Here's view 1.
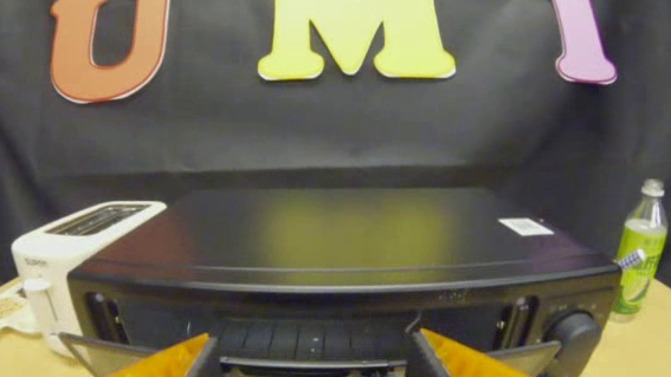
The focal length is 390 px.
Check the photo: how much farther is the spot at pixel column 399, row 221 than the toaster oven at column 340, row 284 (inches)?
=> 3.8 inches.
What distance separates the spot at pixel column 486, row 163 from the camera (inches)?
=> 24.4 inches.
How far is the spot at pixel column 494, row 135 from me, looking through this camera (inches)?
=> 24.2 inches.
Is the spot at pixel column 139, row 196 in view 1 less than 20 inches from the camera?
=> No.
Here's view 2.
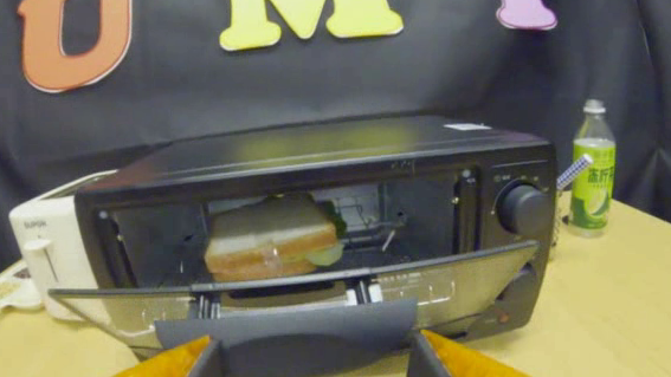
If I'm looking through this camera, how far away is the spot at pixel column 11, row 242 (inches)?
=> 25.2 inches.
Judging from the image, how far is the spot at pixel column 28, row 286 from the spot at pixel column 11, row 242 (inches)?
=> 15.4 inches.
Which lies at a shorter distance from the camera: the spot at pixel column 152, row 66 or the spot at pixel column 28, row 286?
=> The spot at pixel column 28, row 286.
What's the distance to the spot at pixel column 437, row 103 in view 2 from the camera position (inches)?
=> 26.7 inches.
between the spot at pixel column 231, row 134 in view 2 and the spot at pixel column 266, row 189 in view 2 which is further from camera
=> The spot at pixel column 231, row 134 in view 2.
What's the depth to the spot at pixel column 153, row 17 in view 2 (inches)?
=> 24.7 inches.
